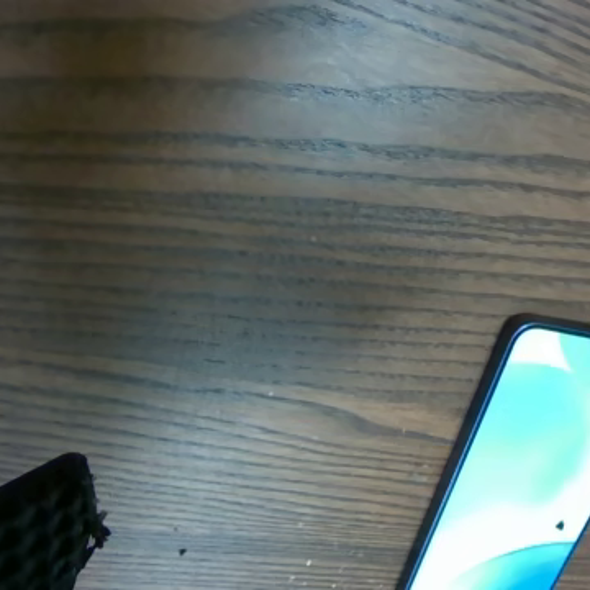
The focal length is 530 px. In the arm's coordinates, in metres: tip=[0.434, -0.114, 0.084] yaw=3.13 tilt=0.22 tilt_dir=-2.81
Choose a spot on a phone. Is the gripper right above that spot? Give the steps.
Phone: pixel (574, 377)
Going straight down, the gripper lands at: (294, 298)
Offset right in the picture ≈ 0.105 m
Offset up in the picture ≈ -0.037 m
Picture right, in the arm's axes = (cos(yaw), sin(yaw)) = (cos(3.13), sin(3.13)) = (-1.000, 0.012)
Picture up, in the arm's axes = (-sin(yaw), cos(yaw)) = (-0.012, -1.000)
Move = offset right × picture right + offset up × picture up = 0.105 × (-1.000, 0.012) + (-0.037) × (-0.012, -1.000) = (-0.105, 0.038) m
New position = tip + move = (0.434, -0.114) + (-0.105, 0.038) = (0.329, -0.076) m
Length of the move = √((-0.105)² + 0.038²) = 0.112 m
Lined up (within 0.02 m)? 0.112 ≥ 0.02, so no
